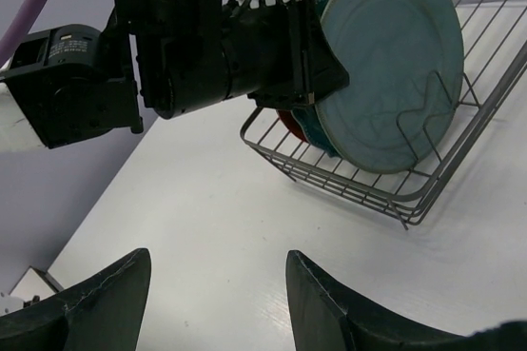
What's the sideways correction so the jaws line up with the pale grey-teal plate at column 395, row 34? Maybe 0.180 meters right.
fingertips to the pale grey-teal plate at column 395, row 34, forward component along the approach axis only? Looks like 0.321 meters.
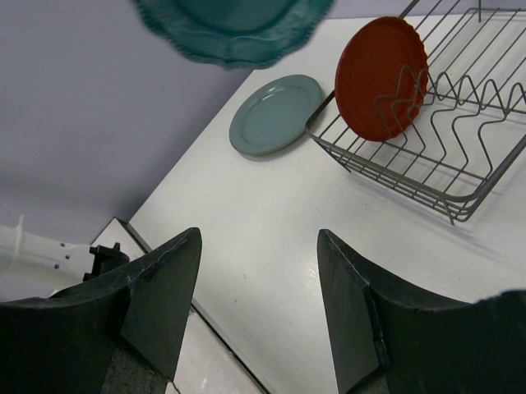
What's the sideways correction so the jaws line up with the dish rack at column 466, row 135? Maybe 0.282 meters right.
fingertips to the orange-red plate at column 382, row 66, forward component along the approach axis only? Looks like 0.372 meters.
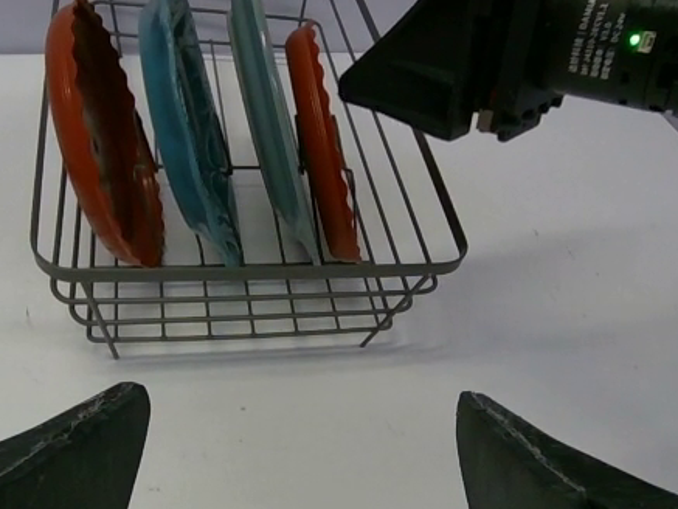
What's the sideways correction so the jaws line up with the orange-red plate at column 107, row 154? Maybe 0.121 meters left.
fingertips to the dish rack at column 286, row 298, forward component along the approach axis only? Looks like 0.221 meters.
